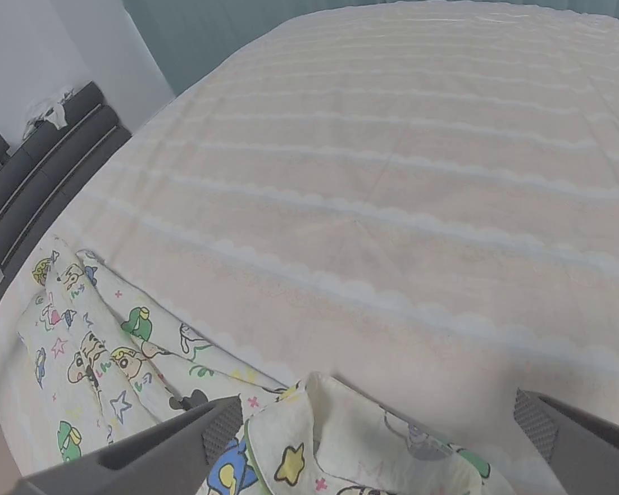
| the spot at (384, 344)-the spot at (599, 39) closer to camera | spot at (384, 344) |
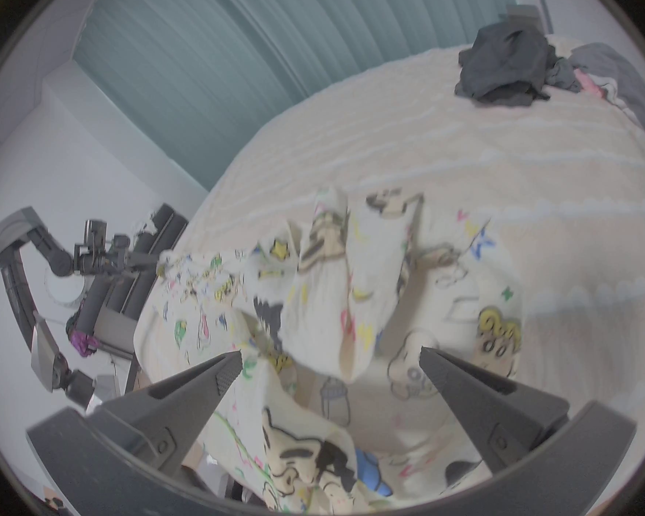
| the spot at (323, 313)-the spot at (293, 166) closer to camera | spot at (323, 313) |
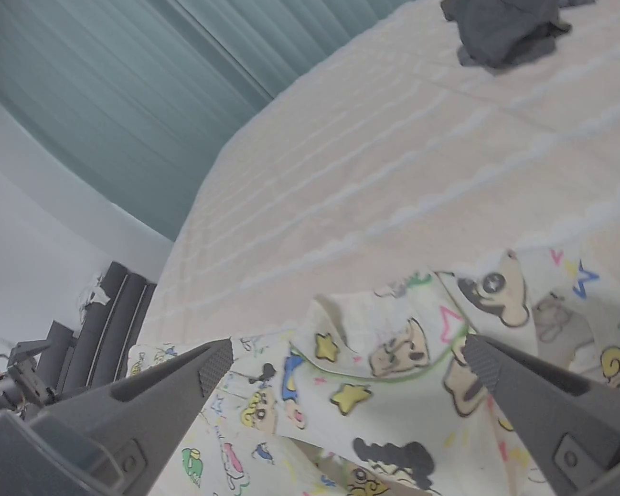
| the spot at (312, 318)-the spot at (507, 354) closer to camera | spot at (507, 354) |
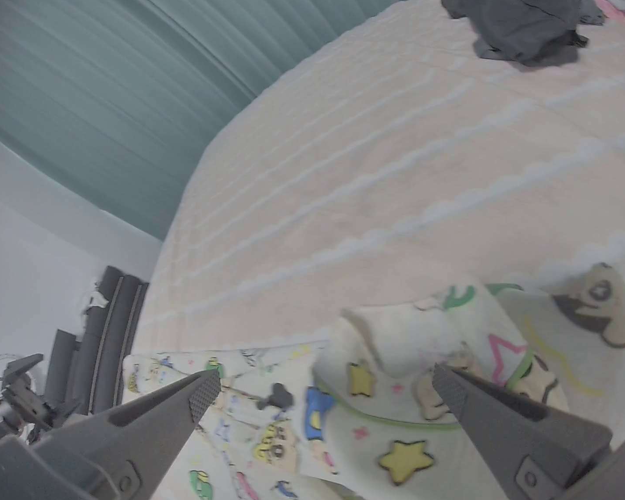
| the spot at (374, 78)-the spot at (380, 124) closer to camera | spot at (380, 124) |
